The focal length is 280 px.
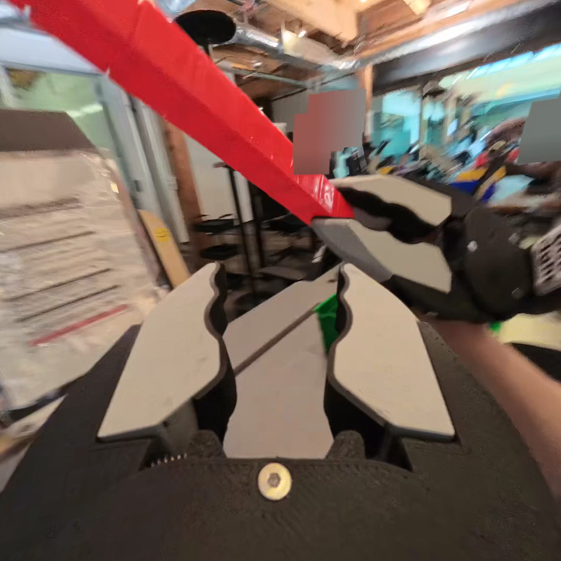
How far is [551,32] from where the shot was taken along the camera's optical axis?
4202 mm

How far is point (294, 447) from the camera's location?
401mm

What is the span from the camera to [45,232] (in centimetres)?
36.7

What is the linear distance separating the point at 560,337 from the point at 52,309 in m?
0.87

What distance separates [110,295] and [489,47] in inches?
266.04

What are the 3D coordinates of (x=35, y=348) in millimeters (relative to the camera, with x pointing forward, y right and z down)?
(342, -294, 82)

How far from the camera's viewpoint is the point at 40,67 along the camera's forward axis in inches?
117.63

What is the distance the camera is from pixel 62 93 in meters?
3.76

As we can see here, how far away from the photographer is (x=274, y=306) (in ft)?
2.75

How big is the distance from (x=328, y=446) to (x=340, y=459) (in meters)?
0.40

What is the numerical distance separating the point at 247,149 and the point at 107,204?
0.39m

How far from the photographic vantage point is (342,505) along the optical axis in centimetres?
4.6

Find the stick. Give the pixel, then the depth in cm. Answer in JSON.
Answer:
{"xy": [165, 80], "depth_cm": 9.4}

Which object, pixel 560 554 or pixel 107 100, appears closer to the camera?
pixel 560 554

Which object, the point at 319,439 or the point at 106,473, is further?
the point at 319,439

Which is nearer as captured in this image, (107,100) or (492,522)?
(492,522)

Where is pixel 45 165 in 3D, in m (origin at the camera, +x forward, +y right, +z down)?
(0.378, -0.309, -0.152)

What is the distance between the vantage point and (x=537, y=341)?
549mm
